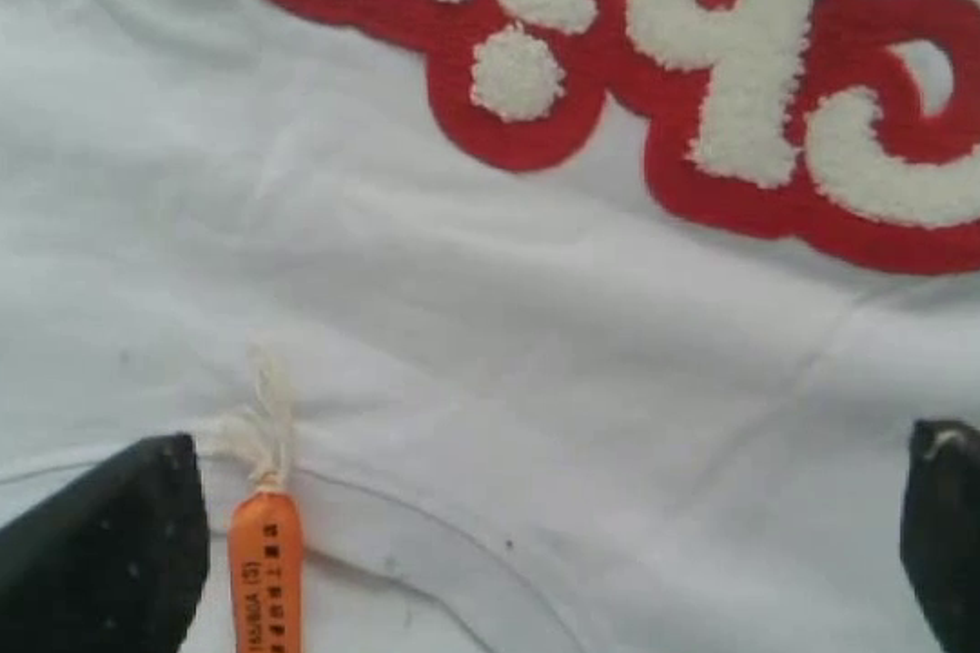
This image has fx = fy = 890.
Which way should you move, and how far in each direction, so you point directly at the lettering at (728, 24)? Answer: Right by 3.7 cm, up by 5.1 cm.
Which way should you move, and how far in each direction, so you point directly at the tag at (269, 586)? Answer: Left by 5.7 cm, down by 5.6 cm.
How far in the gripper's pointing direction does the lettering at (728, 24) lie beyond the fingertips? Answer: 9.3 cm.
How far forward is the tag at (269, 586), measured from the fingertips along where the gripper points? Answer: 4.7 cm.
